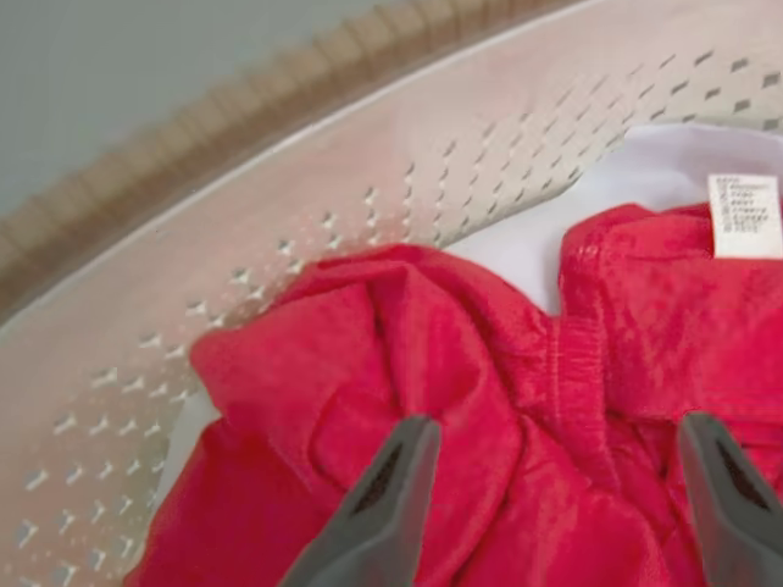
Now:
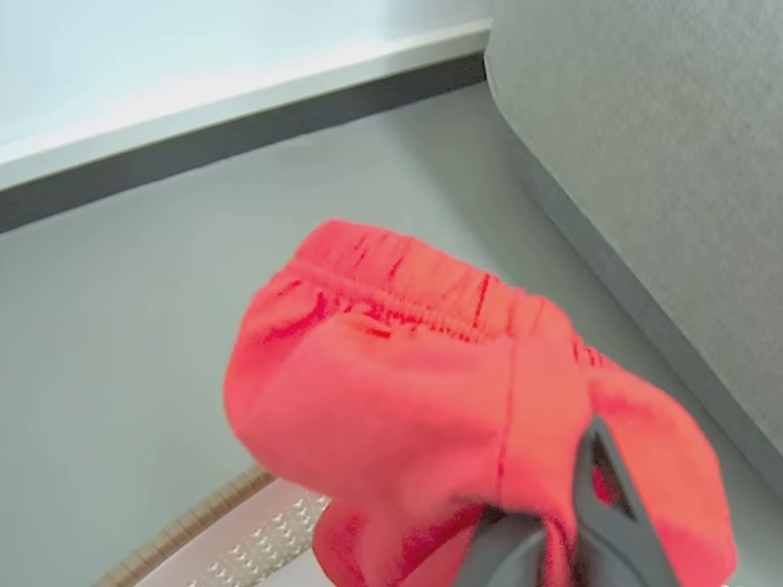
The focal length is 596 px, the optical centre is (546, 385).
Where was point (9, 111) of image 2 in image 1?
out of view
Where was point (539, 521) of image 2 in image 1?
moved
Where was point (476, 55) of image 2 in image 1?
out of view
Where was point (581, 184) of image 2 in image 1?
out of view
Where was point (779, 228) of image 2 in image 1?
out of view
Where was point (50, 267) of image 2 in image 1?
out of view
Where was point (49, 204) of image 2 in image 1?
out of view
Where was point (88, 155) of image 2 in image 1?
out of view
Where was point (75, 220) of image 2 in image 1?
out of view
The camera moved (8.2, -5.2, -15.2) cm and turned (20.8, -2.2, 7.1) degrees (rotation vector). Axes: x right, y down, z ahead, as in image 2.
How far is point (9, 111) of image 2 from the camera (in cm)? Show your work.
Match in image 1: out of view, so can't triangulate
Estimated depth ≈ 37.0 cm
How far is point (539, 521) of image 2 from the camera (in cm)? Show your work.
Match in image 1: it moved, so can't triangulate
Estimated depth ≈ 8.1 cm
